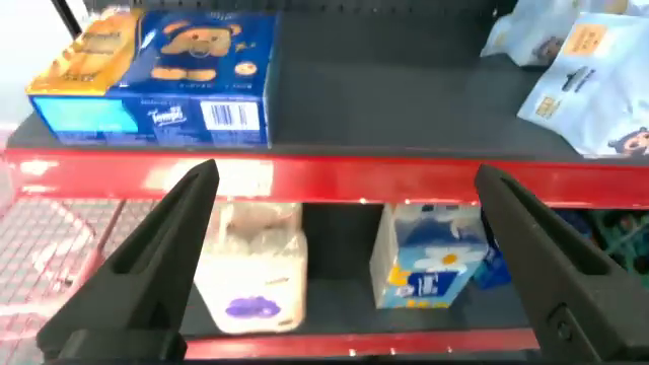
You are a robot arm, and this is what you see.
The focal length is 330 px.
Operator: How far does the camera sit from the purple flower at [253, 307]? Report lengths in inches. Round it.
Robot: 20 inches
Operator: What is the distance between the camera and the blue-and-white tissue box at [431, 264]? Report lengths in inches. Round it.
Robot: 19 inches
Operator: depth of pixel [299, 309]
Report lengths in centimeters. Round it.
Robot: 55 centimeters
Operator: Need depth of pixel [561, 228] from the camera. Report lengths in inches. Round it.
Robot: 3 inches
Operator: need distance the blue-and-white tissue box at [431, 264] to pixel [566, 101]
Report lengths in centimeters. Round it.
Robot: 28 centimeters
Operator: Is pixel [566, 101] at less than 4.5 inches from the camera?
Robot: nope
